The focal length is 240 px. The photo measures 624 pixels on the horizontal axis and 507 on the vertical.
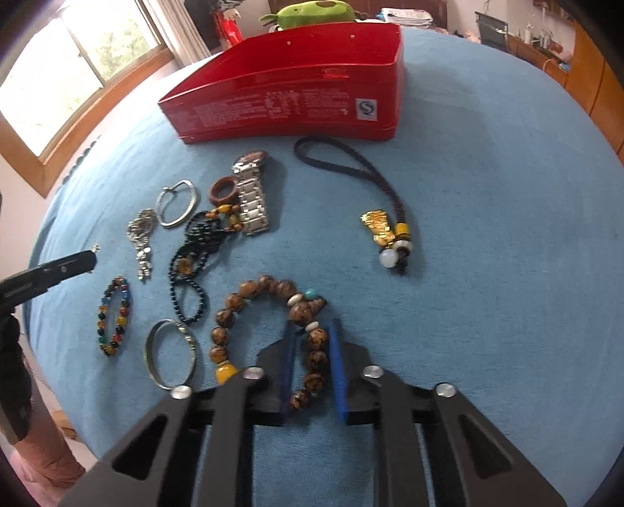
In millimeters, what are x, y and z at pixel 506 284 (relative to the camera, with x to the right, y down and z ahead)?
(121, 11, 112)

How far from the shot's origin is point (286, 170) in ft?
0.580

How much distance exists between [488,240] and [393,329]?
8.8 centimetres

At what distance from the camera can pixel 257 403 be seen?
0.061 metres

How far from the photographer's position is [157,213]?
193 mm

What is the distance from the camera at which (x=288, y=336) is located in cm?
10.2

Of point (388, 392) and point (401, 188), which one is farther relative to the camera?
point (401, 188)

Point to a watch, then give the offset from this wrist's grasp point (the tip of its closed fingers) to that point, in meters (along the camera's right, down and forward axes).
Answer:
(251, 194), offset (-0.043, -0.087, 0.031)

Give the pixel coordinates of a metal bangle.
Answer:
(169,355)

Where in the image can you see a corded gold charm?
[384, 230]

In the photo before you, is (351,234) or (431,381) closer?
(431,381)

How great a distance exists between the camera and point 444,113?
0.178m

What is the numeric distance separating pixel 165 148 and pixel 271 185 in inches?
7.97

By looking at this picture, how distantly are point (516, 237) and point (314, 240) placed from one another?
143mm

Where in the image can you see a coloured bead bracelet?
(113,323)

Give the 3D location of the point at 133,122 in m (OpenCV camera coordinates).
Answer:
(-0.430, -0.348, 0.380)

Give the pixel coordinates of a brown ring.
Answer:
(224,191)

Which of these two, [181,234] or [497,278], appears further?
[181,234]

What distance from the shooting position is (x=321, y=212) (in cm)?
15.5

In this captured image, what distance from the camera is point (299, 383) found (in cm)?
11.7

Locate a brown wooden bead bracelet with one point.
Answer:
[233, 302]

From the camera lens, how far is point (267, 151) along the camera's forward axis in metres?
0.192

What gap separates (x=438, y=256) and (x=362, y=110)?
119 millimetres
